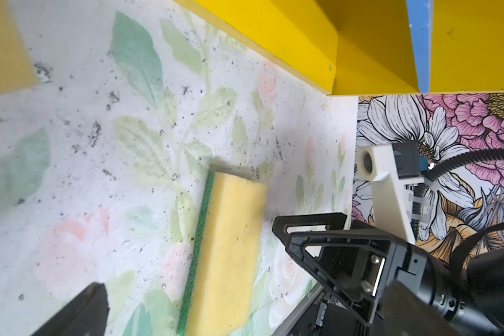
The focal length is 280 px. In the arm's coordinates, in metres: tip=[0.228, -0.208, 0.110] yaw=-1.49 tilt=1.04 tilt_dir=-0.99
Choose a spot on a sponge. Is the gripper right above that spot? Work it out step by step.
Sponge: pixel (216, 303)
Where the gripper would land: (84, 239)
Offset right in the image ~ 0.085 m
Offset up in the image ~ -0.069 m
Image right, in the arm's axes = (cos(yaw), sin(yaw)) = (cos(-1.49), sin(-1.49)) = (0.081, -0.997)
Image up, in the arm's axes = (-sin(yaw), cos(yaw)) = (0.997, 0.081)
Move = offset right * image right + offset up * image up = 0.085 * (0.081, -0.997) + (-0.069) * (0.997, 0.081) = (-0.062, -0.090) m
Target = tip + move = (0.228, -0.208) + (-0.062, -0.090) = (0.166, -0.298) m
Length of the move = sqrt((-0.062)**2 + (-0.090)**2) = 0.109 m
Lined up (within 0.02 m)? 0.109 >= 0.02, so no
